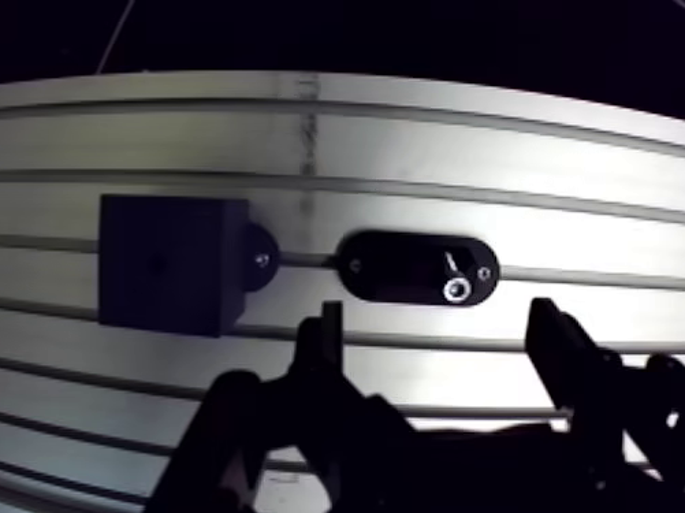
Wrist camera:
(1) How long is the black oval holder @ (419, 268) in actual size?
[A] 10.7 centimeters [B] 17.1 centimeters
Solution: [A] 10.7 centimeters
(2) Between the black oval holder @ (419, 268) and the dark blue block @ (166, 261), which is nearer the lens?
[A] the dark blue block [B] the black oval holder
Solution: [A] the dark blue block
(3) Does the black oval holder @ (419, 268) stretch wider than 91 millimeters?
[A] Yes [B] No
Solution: [B] No
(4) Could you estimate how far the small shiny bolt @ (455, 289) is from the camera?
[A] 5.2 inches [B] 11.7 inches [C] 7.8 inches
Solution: [B] 11.7 inches
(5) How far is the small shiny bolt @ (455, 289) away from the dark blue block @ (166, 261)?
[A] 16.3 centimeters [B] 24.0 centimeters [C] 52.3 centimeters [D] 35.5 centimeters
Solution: [A] 16.3 centimeters
